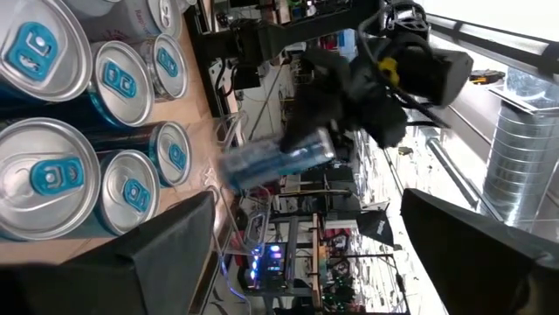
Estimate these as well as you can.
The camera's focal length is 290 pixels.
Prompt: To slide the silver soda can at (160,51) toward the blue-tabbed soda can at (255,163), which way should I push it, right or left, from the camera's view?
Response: right

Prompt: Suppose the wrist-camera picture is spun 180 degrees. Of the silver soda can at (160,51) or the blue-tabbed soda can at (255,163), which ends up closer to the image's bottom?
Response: the silver soda can

